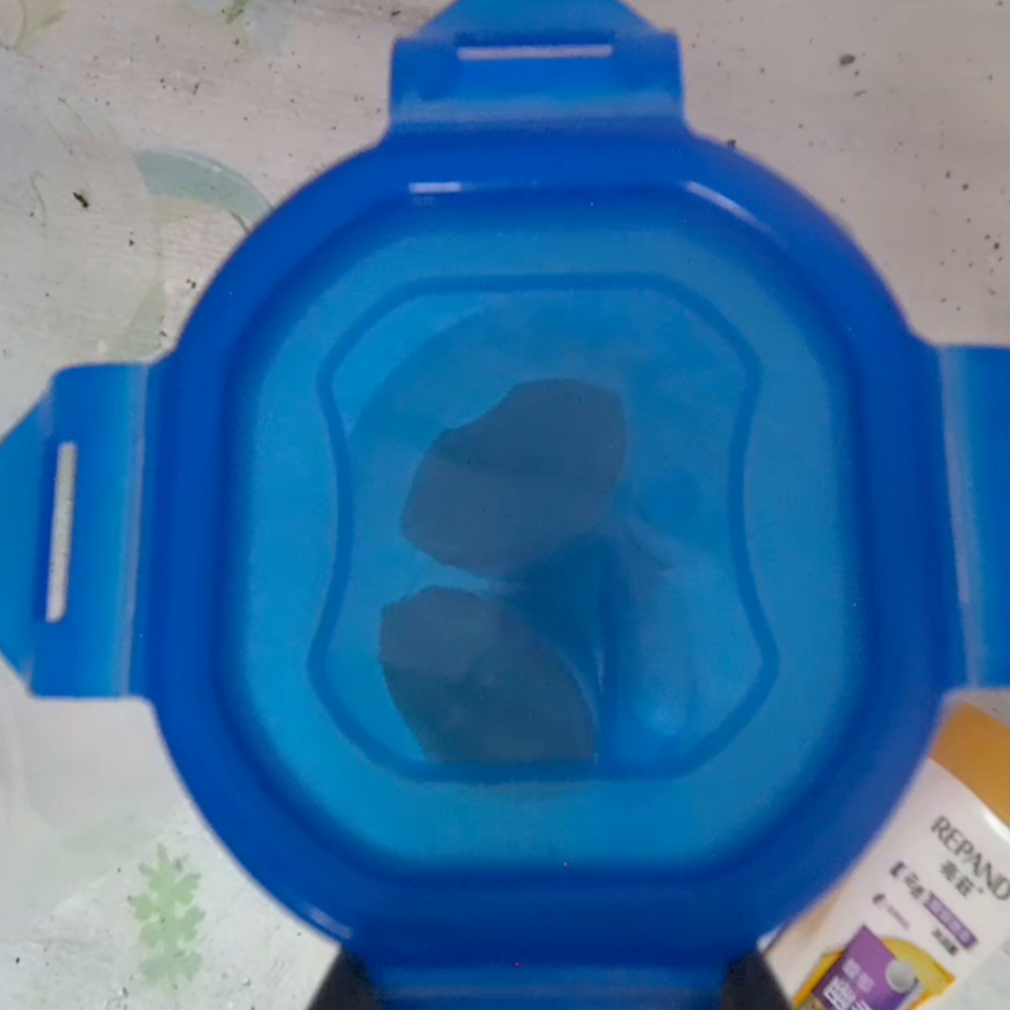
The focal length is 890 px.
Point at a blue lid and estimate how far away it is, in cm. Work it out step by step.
Position in the image: (446, 618)
Endpoints: (236, 856), (843, 236)
Apparent size = √((843 − 236)² + (856 − 236)²) = 868 px
Actual size ≈ 8.6 cm
Distance = focal length × actual size ÷ apparent size = 890 × 8.6 ÷ 868 = 8.8 cm
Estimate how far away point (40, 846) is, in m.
0.262
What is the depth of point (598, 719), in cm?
9.0
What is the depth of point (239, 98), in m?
0.291
